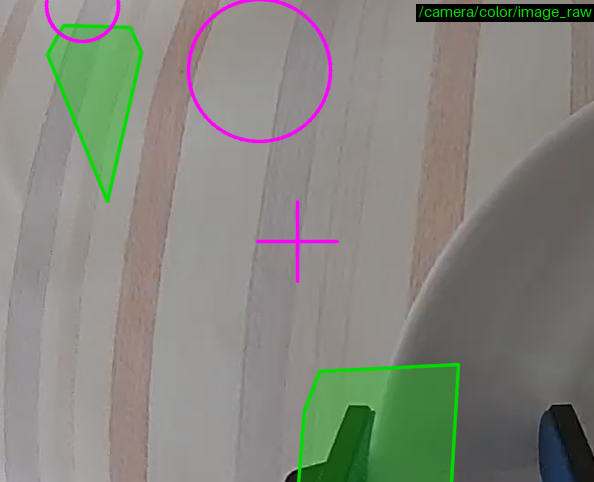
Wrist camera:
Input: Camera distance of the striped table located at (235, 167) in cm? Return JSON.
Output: {"answer_cm": 19.7}
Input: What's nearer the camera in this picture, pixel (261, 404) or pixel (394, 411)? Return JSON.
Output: {"answer": "pixel (394, 411)"}
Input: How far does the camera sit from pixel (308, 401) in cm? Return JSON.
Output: {"answer_cm": 17.6}
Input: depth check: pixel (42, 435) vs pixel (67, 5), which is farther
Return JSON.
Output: {"answer": "pixel (67, 5)"}
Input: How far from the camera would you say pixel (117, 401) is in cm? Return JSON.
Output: {"answer_cm": 19.3}
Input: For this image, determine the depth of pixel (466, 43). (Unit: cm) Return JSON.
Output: {"answer_cm": 18.7}
